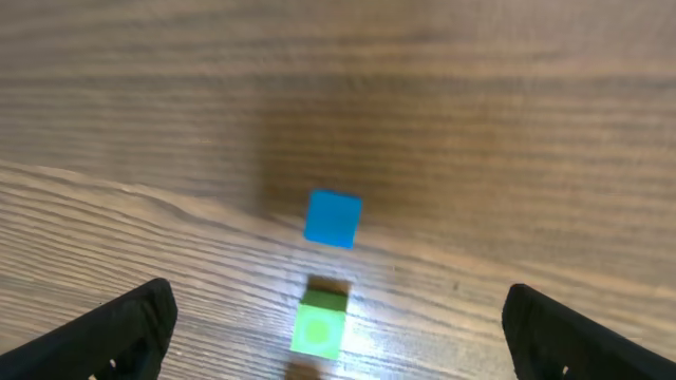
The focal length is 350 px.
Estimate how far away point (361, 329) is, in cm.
20.7
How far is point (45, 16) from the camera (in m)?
0.224
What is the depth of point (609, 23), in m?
0.201
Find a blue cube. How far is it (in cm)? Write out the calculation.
Location: (333, 220)
Opposite edges: (328, 244), (337, 192)
Span in the image = sqrt((337 - 328)^2 + (244 - 192)^2) = 53 px
Real span ≈ 2.8 cm
Depth = focal length * real span / span in the image = 350 * 2.8 / 53 = 18.5 cm
